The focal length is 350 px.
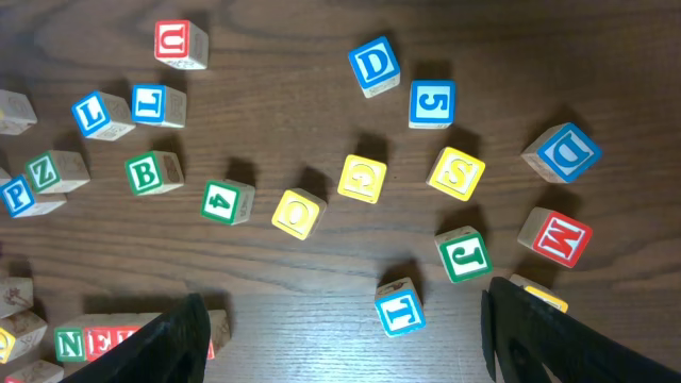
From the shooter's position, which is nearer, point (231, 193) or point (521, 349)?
point (521, 349)

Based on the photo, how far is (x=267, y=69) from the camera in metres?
0.29

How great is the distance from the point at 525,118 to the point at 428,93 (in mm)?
82

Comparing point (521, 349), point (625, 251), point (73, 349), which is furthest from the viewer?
point (73, 349)

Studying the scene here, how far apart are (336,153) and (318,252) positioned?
0.08 meters

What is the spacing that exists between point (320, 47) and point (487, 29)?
0.13m

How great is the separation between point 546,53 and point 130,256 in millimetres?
394

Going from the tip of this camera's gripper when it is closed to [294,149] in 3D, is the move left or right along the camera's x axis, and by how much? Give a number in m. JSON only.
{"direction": "left", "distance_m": 0.036}

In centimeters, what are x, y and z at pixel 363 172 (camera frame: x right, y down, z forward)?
(1.9, -1.2, 25.2)

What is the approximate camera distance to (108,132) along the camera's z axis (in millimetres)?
300

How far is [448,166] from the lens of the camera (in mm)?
243

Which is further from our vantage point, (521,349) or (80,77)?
(80,77)

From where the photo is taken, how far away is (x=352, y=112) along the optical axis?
0.928 ft

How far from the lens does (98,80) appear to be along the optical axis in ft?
1.05

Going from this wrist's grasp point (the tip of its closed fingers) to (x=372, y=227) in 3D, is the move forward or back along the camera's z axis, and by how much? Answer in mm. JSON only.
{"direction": "forward", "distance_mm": 189}

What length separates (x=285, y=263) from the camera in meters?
0.30

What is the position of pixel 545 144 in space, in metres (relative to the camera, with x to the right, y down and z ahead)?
(0.141, -0.031, 0.232)

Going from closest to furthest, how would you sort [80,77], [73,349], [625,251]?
1. [625,251]
2. [73,349]
3. [80,77]

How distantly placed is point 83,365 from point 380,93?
382 mm

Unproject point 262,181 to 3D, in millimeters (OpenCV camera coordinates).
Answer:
(-64, -7, 298)

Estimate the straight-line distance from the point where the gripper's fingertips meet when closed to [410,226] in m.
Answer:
0.19

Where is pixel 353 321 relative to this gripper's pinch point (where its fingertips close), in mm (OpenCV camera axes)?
(14, 76, 195)

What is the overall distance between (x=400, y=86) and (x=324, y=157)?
0.276ft

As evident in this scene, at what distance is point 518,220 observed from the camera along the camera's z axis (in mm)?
265

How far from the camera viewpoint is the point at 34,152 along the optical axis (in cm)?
33.5

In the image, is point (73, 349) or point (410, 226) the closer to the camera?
point (410, 226)

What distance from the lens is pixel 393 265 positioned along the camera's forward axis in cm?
28.2
